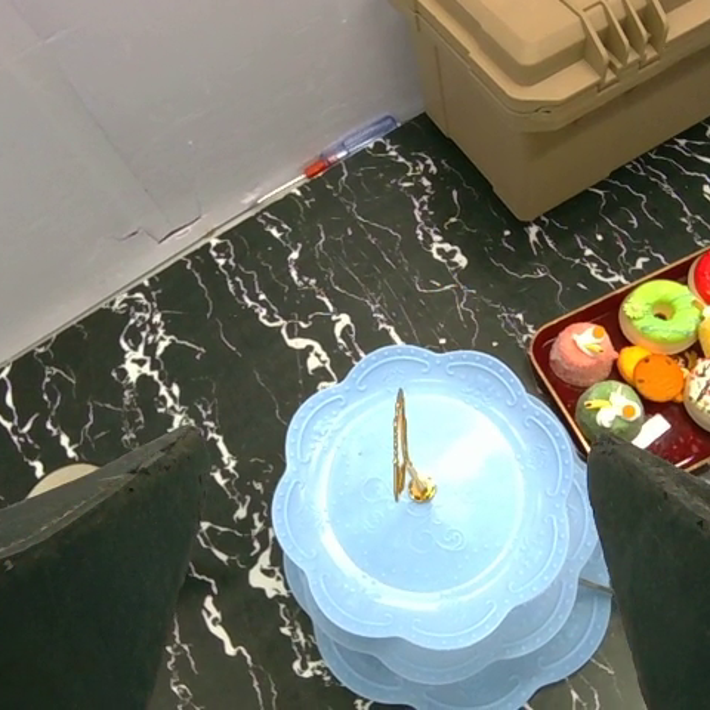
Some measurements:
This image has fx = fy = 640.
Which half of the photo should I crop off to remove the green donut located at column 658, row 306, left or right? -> right
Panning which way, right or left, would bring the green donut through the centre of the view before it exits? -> right
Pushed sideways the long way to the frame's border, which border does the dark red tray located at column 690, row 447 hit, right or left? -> left
